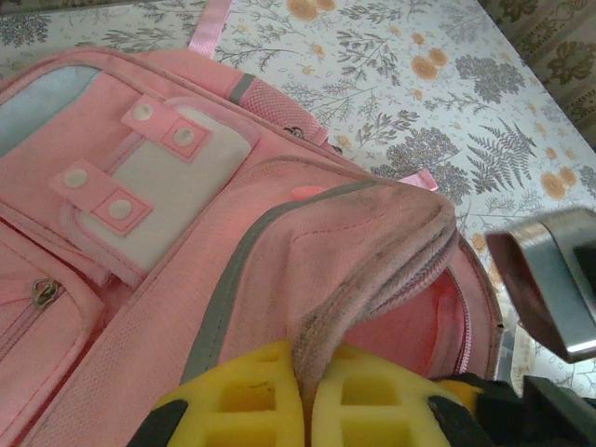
### Range to pixel (163,187) in inches?
Close to 9 inches.

### For pixel (194,237) and pixel (406,403), which is farther from the camera?
Looks like pixel (194,237).

### Is pixel (553,14) further back in the scene than pixel (328,104)? Write 1 for yes and 0 for no.
1

### In three-dimensional space, how far apart are pixel (20,265) and pixel (553,14) in inches?
~30 inches

### How far off is pixel (20,265) from whoever took this picture in inches?
Pixel (20,265) sits about 8 inches away.

### Along the viewing direction, how far away is pixel (428,138) in inches?
18 inches or so.

### How far apart are pixel (194,237) and pixel (428,138) in real space, point to point in inches?
I get 13 inches.

